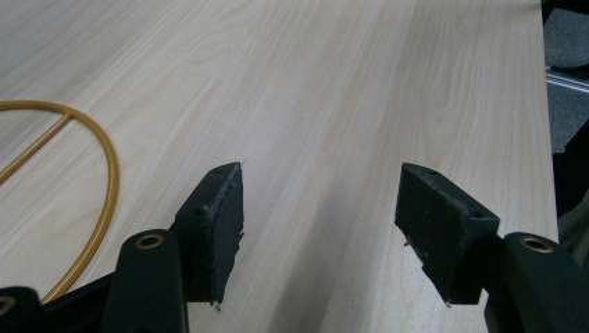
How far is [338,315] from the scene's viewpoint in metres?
0.141

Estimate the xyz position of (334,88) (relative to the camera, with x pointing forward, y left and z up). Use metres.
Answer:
(0.215, -0.028, 0.056)

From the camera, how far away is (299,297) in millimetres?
145

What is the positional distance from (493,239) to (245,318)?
11.2 centimetres

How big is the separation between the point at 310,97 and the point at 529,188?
0.479ft

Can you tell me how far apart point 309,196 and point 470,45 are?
0.191m

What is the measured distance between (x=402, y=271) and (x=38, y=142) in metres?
0.225

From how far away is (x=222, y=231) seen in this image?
0.263ft

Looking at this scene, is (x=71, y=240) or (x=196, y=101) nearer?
(x=71, y=240)

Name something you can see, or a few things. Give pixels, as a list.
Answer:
- yellow ring [104,181]

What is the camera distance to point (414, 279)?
5.91 inches

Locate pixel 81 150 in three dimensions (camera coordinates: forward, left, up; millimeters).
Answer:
(184, 132, 10)

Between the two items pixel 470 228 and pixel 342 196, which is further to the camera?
pixel 342 196

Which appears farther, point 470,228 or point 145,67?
point 145,67

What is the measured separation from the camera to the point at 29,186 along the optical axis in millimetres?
172

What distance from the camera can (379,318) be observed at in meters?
0.141

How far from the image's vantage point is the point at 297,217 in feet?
0.543

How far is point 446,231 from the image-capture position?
0.077 meters
